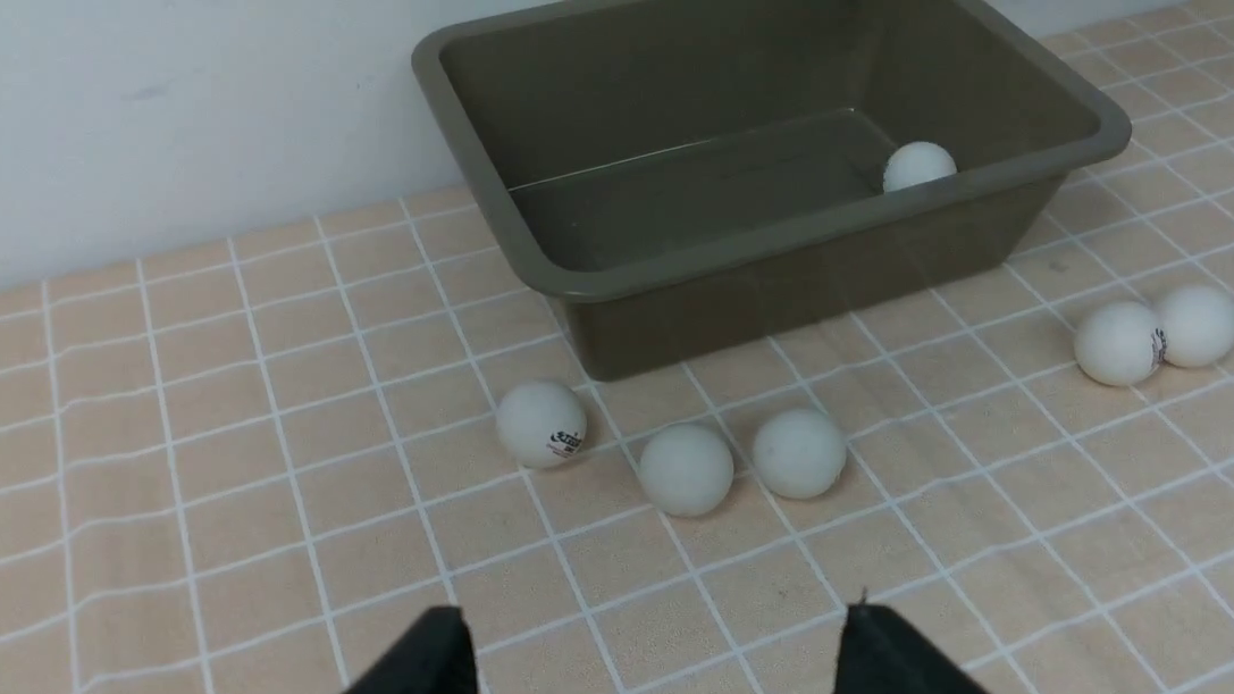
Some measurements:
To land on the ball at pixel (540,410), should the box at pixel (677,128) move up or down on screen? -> Down.
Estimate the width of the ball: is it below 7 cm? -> Yes.
